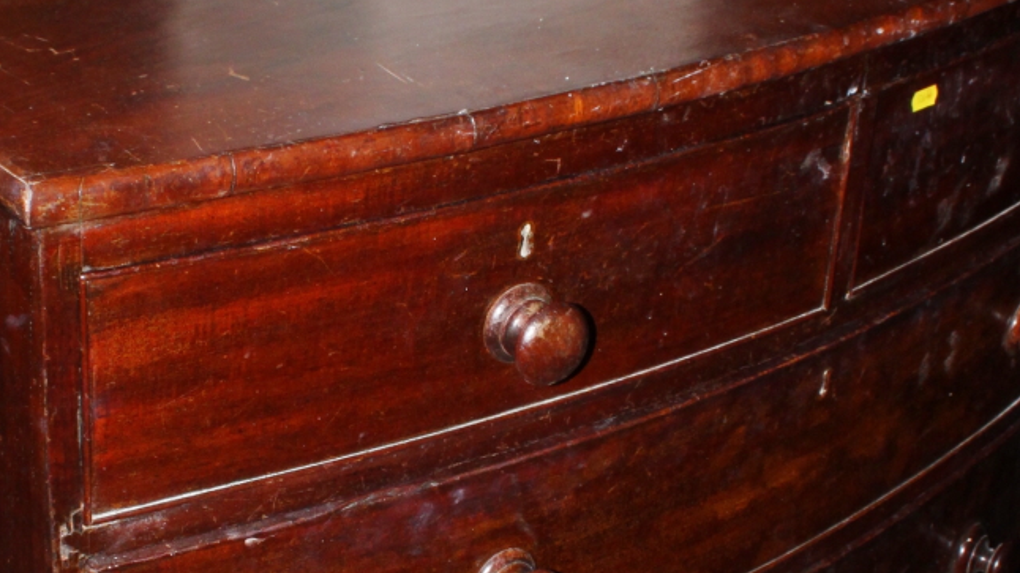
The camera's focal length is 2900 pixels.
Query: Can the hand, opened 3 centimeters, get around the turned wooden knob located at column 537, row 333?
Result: No
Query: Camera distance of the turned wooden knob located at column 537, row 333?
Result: Roughly 173 centimeters
